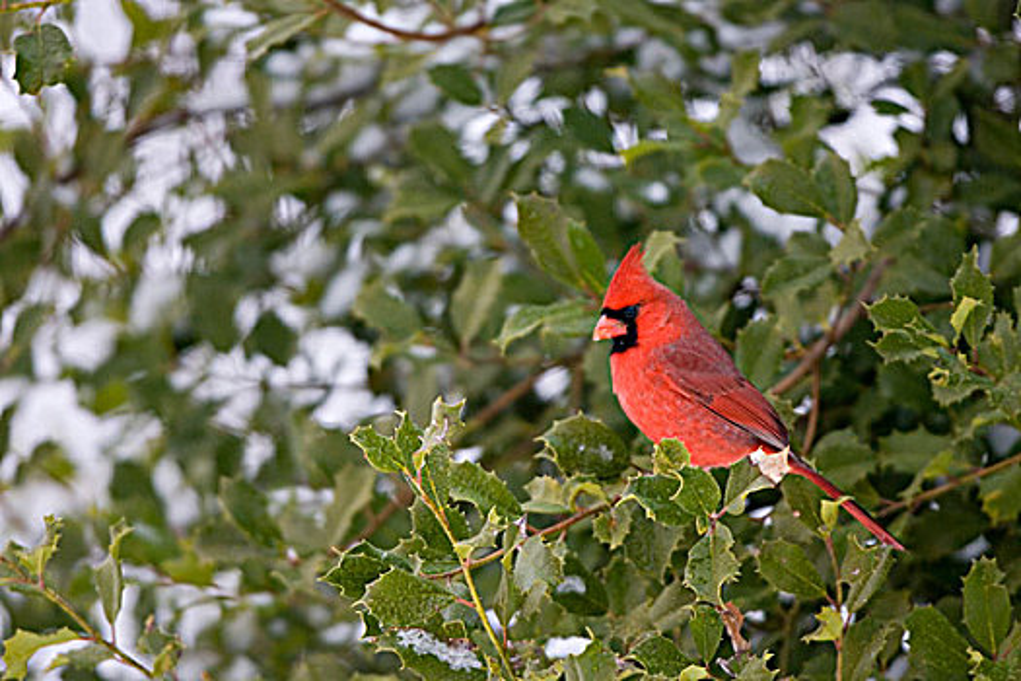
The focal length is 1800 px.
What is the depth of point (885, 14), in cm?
129.2
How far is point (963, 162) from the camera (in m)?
1.270
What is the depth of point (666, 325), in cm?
88.2
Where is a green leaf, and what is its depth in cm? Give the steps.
Pixel: (111, 574)
Endpoints: (107, 621), (119, 520)
Size in the image = √((119 - 107)² + (621 - 520)²) = 102 px
Physical size ≈ 5.5 cm
Depth = focal length × physical size / size in the image = 1800 × 5.5 / 102 = 97.1 cm
